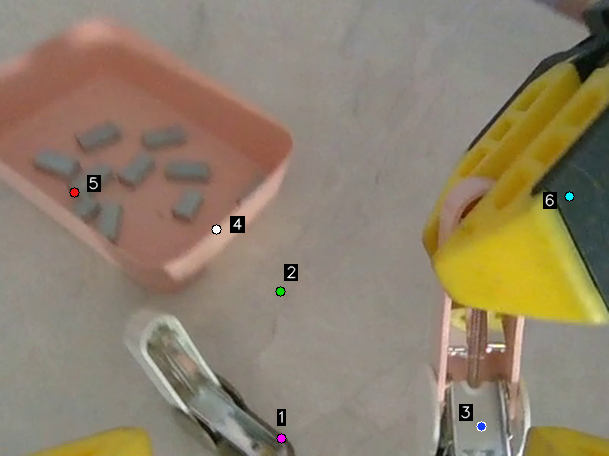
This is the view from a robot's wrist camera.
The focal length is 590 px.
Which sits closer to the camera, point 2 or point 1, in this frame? point 1
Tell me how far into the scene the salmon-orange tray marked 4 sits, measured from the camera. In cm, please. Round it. 33 cm
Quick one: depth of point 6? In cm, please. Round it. 12 cm
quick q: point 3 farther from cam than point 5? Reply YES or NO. NO
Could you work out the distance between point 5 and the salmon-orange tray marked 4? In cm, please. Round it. 11 cm
